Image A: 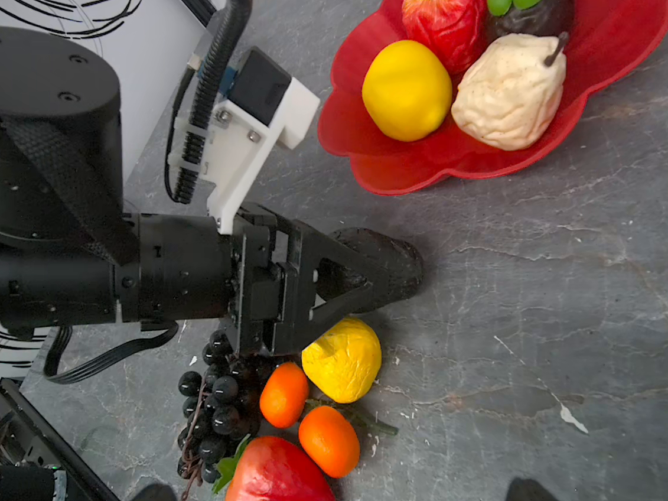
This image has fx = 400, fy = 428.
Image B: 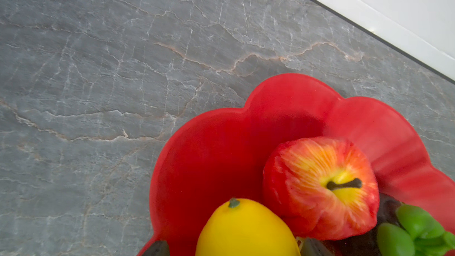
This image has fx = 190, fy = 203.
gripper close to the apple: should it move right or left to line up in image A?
right
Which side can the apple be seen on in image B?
right
